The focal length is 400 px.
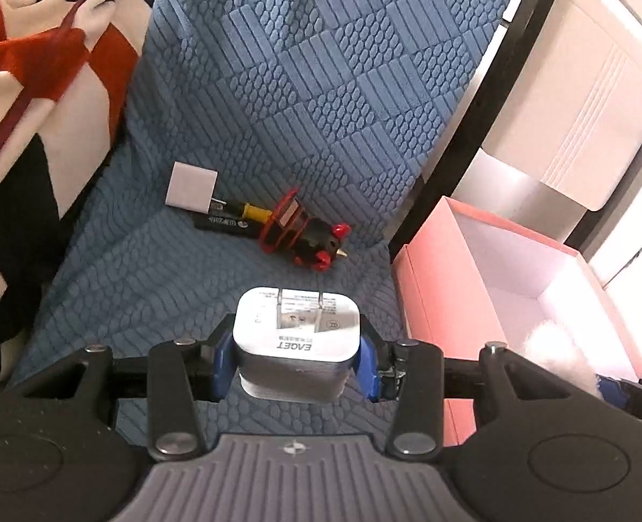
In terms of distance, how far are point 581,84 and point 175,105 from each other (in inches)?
20.34

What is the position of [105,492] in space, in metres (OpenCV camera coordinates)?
(-0.031, 0.036, 0.047)

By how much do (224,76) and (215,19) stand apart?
0.06 metres

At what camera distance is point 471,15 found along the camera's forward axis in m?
0.36

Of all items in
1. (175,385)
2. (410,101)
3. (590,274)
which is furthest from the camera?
(590,274)

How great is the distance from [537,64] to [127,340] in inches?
21.18

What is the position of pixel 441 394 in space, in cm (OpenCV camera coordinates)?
(2.6, 2.9, 8.1)

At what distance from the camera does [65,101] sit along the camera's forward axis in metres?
0.28

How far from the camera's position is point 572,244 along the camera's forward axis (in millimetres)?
623

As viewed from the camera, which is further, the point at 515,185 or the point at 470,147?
the point at 515,185

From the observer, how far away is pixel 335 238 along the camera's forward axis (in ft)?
1.47

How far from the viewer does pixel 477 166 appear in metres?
1.17

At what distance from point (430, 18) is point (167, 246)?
0.37m

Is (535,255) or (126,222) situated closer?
(126,222)

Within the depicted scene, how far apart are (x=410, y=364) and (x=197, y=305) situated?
31.0 centimetres

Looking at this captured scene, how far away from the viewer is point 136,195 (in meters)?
0.41

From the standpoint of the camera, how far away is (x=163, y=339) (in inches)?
12.99

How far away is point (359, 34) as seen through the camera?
373mm

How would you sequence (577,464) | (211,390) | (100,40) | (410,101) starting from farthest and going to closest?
(410,101) → (100,40) → (211,390) → (577,464)

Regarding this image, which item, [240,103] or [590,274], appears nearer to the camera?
[240,103]

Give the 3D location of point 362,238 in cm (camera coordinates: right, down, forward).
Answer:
(5.6, -2.9, 53.9)

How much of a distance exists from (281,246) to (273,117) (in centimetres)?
14.5

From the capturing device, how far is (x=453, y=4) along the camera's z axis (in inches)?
13.82
